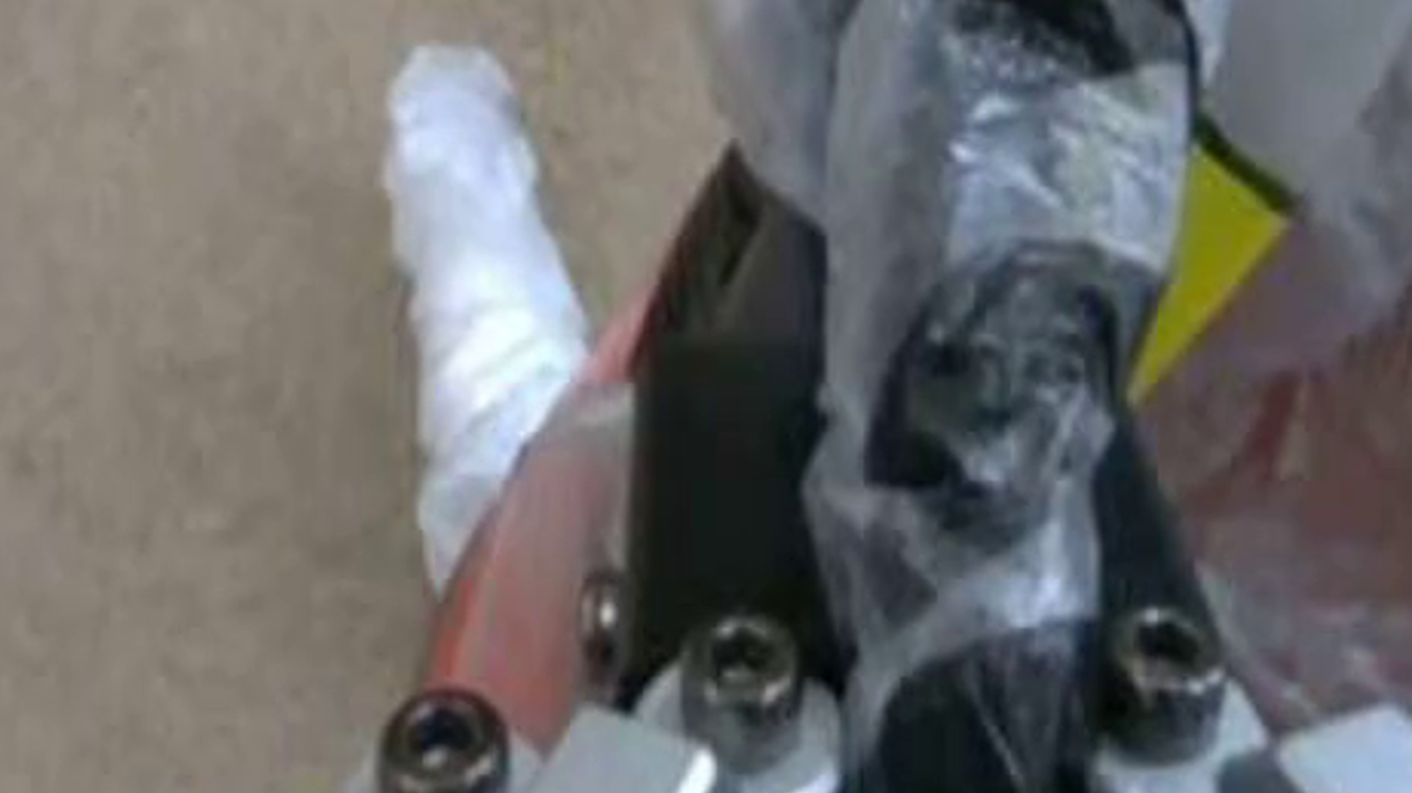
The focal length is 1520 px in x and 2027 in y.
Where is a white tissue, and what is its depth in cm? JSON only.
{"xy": [488, 280], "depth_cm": 42.9}
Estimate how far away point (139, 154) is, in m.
0.469
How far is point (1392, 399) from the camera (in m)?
0.195
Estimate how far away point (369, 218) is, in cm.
48.5
